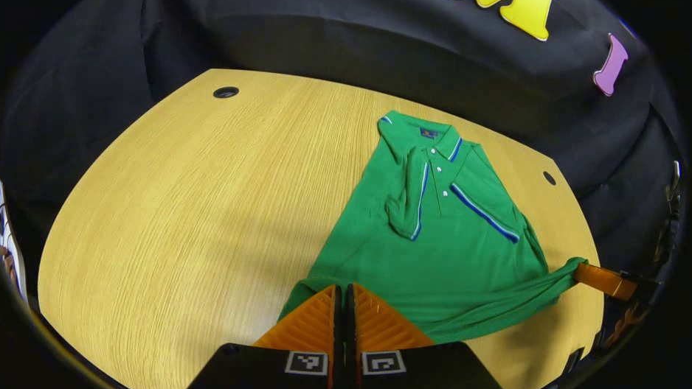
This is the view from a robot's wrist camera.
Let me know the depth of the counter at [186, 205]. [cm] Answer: ~23.2 centimetres
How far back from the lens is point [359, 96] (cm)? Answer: ~47.3 centimetres
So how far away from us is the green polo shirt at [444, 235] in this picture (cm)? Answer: ~27.0 centimetres
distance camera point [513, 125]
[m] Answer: ~0.506 metres
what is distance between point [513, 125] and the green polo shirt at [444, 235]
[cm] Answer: ~49.7 centimetres
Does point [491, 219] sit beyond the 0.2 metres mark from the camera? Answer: yes
